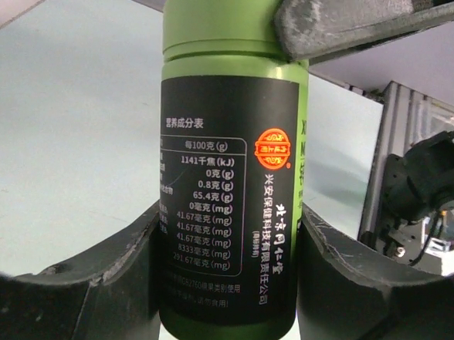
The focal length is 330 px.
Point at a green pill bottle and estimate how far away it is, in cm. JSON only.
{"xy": [233, 85], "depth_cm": 9.1}
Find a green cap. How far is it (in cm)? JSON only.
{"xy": [219, 15], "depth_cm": 9.0}
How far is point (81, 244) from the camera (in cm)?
41.3
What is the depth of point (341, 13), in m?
0.095
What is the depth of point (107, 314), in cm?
6.9
